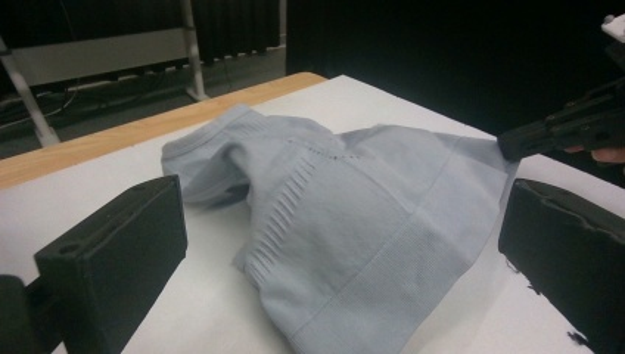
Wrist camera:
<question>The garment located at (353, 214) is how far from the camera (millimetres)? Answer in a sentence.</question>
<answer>Relative to the camera, the garment located at (353, 214) sits at a depth of 210 millimetres.</answer>
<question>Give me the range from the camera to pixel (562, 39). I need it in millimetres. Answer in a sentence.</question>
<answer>Pixel (562, 39) is at a depth of 633 millimetres.</answer>
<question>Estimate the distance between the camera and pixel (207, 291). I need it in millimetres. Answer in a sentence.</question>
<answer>The scene depth at pixel (207, 291) is 247 millimetres.</answer>
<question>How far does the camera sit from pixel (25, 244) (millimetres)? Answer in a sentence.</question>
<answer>In camera coordinates, pixel (25, 244) has a depth of 269 millimetres.</answer>
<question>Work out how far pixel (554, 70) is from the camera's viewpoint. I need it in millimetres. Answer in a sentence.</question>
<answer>In camera coordinates, pixel (554, 70) has a depth of 655 millimetres.</answer>
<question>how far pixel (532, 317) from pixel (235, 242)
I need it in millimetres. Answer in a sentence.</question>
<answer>The straight-line distance between pixel (532, 317) and pixel (235, 242) is 251 millimetres.</answer>
